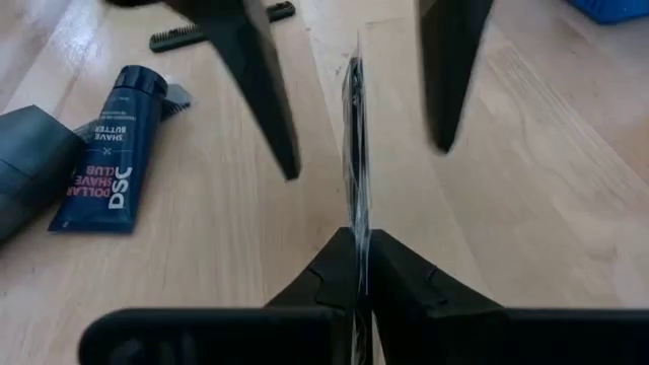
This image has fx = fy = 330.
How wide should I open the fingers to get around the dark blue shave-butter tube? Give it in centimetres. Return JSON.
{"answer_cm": 3.6}
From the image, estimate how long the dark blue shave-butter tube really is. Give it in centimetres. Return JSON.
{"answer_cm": 10.1}
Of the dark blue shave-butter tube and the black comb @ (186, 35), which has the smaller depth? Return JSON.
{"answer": "dark blue shave-butter tube"}
